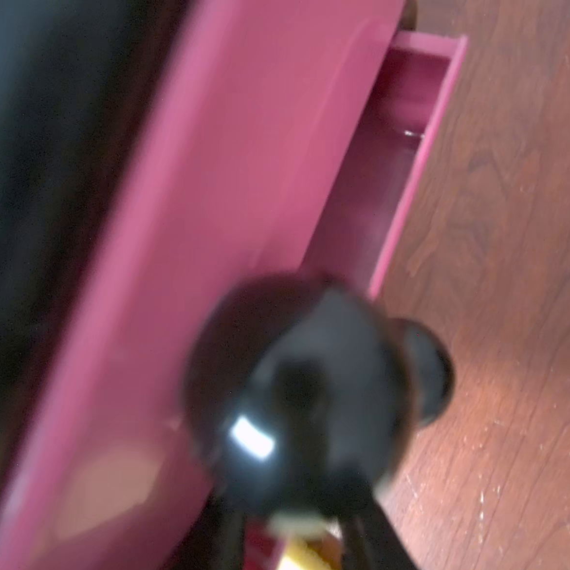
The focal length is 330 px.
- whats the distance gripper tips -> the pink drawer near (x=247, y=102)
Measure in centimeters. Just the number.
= 8.9
